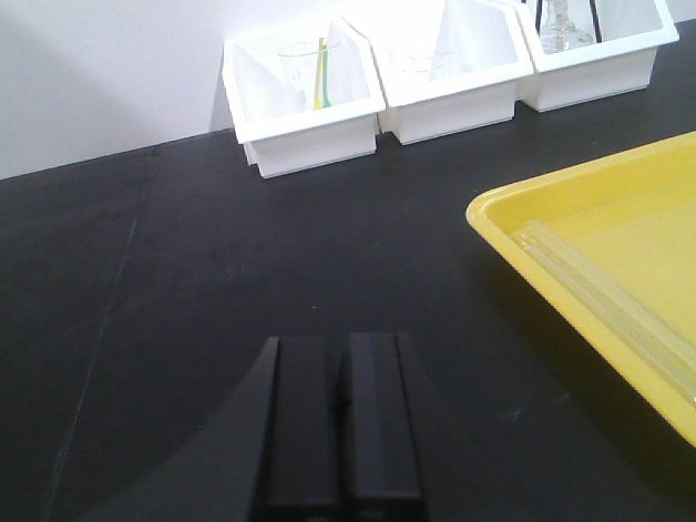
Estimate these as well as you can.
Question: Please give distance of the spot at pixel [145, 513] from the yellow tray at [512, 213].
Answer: 37.7 centimeters

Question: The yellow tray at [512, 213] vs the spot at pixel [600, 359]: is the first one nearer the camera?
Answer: No

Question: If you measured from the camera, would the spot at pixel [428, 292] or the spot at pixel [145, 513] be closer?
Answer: The spot at pixel [145, 513]

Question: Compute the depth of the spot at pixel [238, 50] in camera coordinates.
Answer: 65.5 centimeters

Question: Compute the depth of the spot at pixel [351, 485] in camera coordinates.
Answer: 7.5 centimeters

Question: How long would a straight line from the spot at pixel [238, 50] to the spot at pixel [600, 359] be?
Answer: 53.8 centimeters

